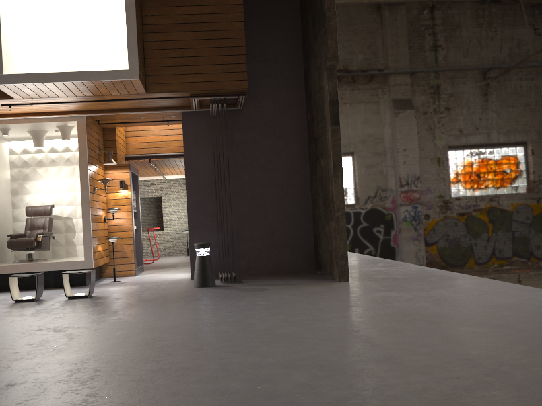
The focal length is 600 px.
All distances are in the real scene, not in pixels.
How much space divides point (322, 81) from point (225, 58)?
156 cm

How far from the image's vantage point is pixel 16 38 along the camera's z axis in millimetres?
8851

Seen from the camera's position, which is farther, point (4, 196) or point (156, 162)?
point (156, 162)

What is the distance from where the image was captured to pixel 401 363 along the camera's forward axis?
380cm

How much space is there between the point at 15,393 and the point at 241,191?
7.42 metres

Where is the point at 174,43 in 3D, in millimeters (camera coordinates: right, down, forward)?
(-1521, -2505, 9348)

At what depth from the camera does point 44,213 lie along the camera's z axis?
11452mm

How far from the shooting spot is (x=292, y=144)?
429 inches

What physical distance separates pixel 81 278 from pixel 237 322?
5.62m

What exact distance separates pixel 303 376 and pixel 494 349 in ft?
4.55

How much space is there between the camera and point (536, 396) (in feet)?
9.87

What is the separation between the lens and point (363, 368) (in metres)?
3.73

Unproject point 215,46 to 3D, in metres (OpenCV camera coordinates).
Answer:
(-0.87, -2.47, 9.41)

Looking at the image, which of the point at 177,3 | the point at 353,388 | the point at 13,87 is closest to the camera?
the point at 353,388

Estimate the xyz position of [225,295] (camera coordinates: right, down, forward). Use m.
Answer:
(-0.61, 1.24, 7.97)

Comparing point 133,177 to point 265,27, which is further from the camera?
point 133,177

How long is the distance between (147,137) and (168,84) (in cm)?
446

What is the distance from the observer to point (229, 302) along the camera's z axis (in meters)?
7.26

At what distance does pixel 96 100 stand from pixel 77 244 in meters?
3.81

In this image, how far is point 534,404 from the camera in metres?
2.90

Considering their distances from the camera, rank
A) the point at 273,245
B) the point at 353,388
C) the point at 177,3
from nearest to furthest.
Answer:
the point at 353,388 → the point at 177,3 → the point at 273,245

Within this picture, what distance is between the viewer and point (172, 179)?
20.0 m

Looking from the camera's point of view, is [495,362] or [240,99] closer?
[495,362]
